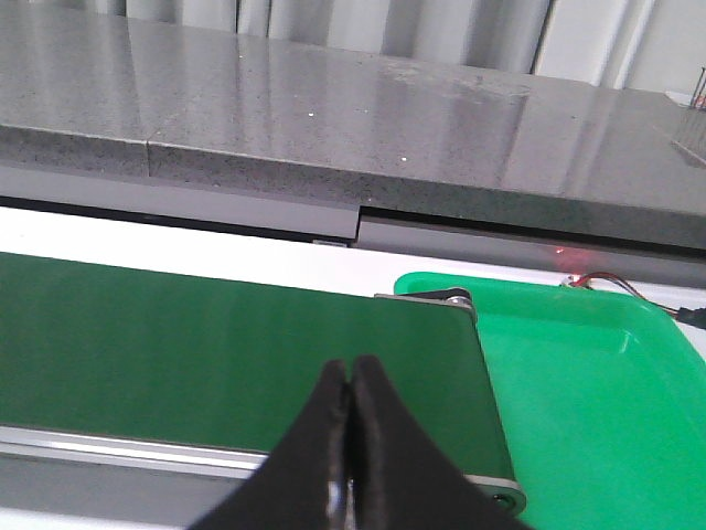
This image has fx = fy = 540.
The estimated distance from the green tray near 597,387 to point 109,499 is 380mm.
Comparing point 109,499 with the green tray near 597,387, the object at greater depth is the green tray near 597,387.
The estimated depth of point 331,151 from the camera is 597mm.
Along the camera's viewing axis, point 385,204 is 582mm out.
